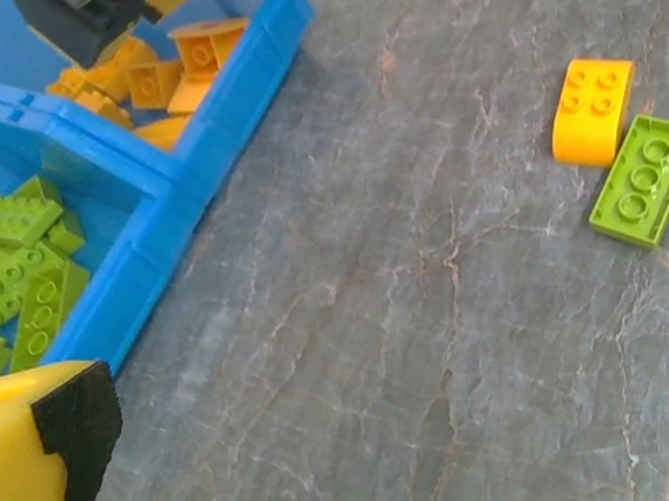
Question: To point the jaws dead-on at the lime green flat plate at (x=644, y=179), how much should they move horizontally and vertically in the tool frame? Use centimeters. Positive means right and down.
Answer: [10.8, 6.9]

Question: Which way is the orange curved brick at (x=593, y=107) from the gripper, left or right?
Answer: right

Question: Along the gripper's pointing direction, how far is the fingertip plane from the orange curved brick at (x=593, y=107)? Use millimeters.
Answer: 233

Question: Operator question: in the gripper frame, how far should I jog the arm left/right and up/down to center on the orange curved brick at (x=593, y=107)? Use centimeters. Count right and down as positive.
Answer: [8.8, 4.4]

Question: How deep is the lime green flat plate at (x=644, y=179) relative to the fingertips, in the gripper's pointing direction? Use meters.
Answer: 0.201

